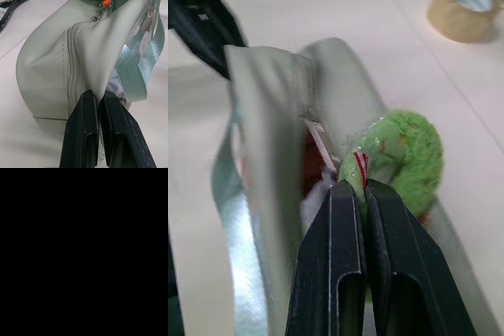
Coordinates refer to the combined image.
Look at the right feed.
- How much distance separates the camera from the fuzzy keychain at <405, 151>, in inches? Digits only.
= 4.3
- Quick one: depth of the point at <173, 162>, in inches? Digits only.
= 11.1
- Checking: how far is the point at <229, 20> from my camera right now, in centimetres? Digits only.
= 17.1
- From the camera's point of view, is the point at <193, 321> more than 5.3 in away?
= Yes.
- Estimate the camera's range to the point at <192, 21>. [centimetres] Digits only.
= 16.1
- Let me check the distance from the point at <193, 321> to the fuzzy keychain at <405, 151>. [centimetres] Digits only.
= 22.3
